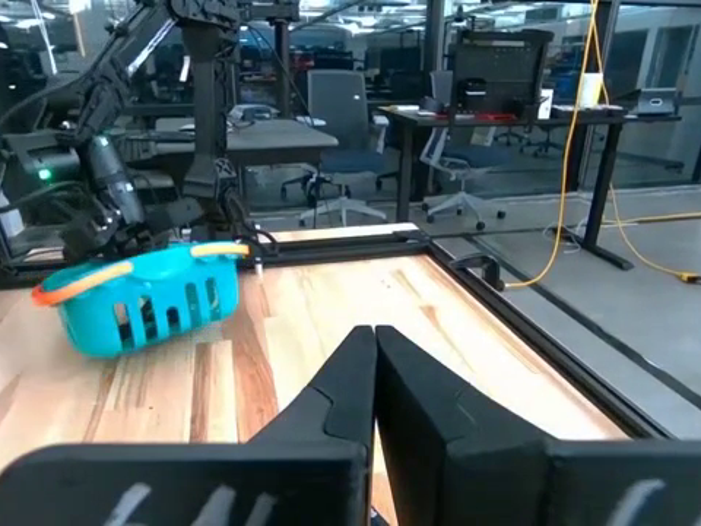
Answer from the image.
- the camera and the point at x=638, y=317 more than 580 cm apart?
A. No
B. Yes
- A
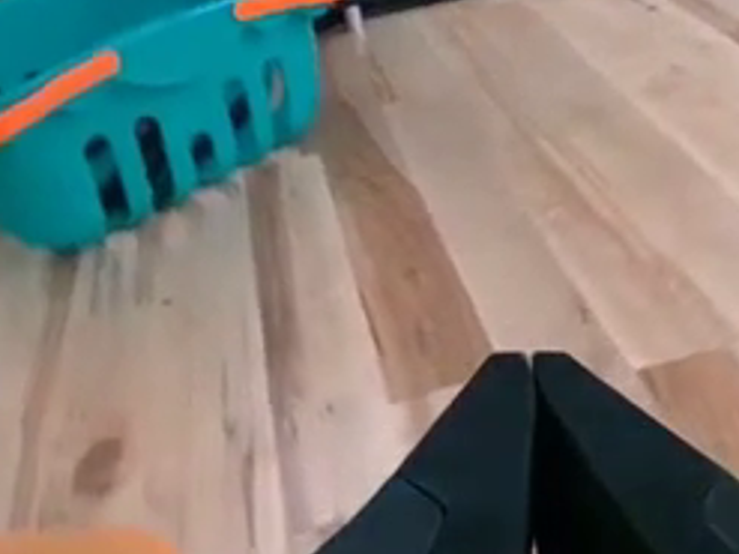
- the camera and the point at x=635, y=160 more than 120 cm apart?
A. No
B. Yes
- A
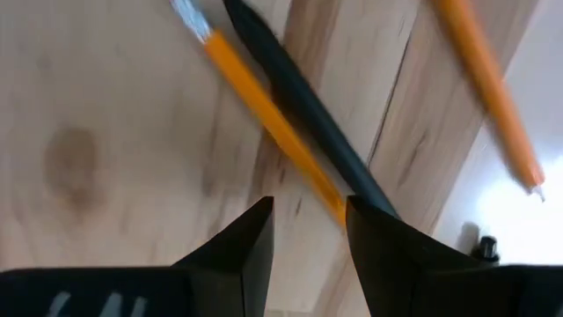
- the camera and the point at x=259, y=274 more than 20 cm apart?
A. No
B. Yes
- A
